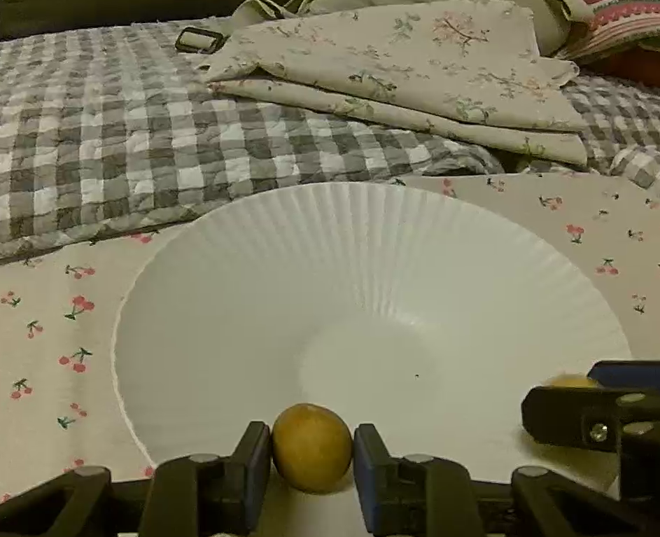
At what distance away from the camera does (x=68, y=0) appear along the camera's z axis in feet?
2.093

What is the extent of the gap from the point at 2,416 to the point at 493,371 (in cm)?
22.5

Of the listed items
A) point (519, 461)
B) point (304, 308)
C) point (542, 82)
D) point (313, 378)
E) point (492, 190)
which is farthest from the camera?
point (542, 82)

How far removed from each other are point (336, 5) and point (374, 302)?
446 millimetres

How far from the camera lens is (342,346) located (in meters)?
0.240

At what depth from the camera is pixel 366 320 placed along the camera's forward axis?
9.98 inches

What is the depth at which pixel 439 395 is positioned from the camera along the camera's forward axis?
22.0 centimetres

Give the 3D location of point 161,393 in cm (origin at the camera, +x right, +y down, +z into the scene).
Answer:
(-6.0, 4.4, 17.6)

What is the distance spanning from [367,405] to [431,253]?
0.305 feet

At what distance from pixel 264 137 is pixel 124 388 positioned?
216 millimetres

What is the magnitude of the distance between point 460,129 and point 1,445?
35.3 cm

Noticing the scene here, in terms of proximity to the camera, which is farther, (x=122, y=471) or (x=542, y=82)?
(x=542, y=82)

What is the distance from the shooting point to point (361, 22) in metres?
0.494

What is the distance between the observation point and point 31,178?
0.947ft

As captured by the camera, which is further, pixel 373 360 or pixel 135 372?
pixel 373 360

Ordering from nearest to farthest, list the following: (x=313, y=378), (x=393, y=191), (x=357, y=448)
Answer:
(x=357, y=448)
(x=313, y=378)
(x=393, y=191)

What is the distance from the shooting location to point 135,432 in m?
0.152

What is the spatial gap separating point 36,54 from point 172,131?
368 mm

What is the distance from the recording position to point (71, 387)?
21.2 centimetres

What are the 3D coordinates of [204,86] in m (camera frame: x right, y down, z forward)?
(-0.093, -0.139, 0.370)

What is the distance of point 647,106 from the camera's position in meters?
0.482

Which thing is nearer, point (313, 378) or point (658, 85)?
point (313, 378)

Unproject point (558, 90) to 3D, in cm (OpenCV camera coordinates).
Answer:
(20.3, -16.1, 41.5)
